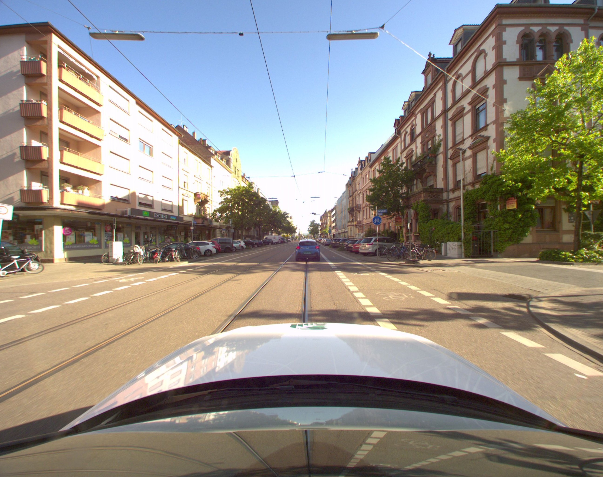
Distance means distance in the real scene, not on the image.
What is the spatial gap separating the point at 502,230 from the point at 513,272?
7152 mm

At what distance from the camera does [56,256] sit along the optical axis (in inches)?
603

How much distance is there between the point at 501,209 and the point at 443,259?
16.5ft

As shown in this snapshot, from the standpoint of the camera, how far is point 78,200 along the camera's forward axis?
16502mm

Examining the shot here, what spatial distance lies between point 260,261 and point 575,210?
18.2m

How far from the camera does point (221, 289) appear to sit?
6.88 meters

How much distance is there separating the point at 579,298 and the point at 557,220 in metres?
13.9

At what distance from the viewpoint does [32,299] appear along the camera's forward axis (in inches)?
248

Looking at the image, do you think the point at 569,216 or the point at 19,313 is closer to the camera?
the point at 19,313

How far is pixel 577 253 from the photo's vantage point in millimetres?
11761

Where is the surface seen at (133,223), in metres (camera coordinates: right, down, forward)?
(-16.87, -1.28, 22.05)

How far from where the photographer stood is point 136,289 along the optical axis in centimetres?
718

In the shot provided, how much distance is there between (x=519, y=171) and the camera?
40.8 feet

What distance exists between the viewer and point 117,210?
788 inches

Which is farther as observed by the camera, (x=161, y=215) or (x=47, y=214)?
(x=161, y=215)

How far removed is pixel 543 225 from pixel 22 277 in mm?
29666

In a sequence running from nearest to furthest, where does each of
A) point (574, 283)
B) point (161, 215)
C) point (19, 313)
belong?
point (19, 313), point (574, 283), point (161, 215)

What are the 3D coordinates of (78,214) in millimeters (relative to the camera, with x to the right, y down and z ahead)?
(-16378, -1611, 16296)

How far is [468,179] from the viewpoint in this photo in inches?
698

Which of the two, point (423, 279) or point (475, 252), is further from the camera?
point (475, 252)

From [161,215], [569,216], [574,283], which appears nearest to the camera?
[574,283]

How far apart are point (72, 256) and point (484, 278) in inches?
972

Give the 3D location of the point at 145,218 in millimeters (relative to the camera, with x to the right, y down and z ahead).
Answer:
(-15040, -1689, 21110)
